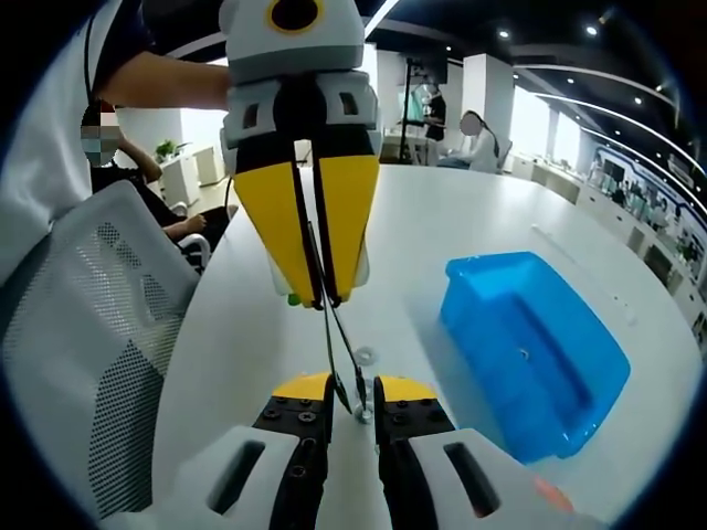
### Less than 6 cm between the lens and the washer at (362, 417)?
no

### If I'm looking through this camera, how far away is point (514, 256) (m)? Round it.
0.19 m

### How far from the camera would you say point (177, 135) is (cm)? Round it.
271 cm

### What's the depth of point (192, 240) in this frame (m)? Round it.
0.57 m

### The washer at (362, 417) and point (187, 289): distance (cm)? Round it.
22 cm

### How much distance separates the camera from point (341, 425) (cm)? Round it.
12 cm

